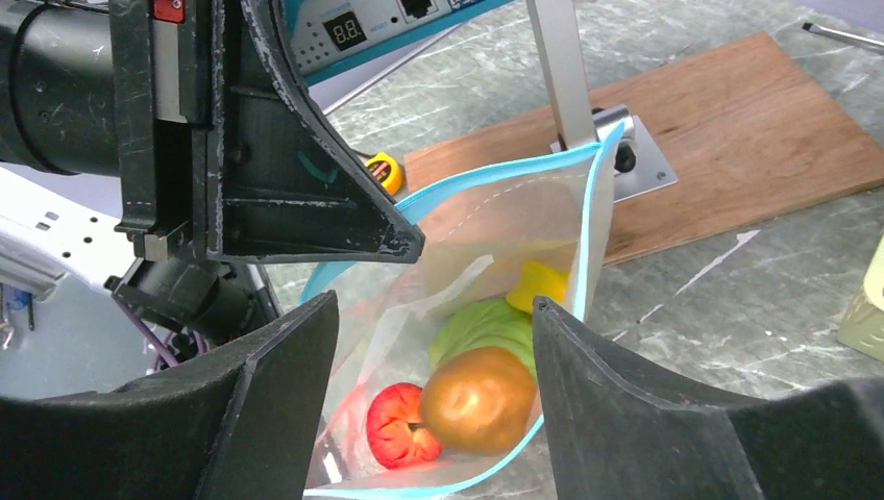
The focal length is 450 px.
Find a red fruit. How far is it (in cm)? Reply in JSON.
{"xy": [403, 445], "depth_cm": 34.0}
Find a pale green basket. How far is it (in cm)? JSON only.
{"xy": [860, 333], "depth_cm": 32.3}
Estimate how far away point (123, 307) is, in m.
0.42
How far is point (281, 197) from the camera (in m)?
0.17
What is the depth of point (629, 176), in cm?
46.0
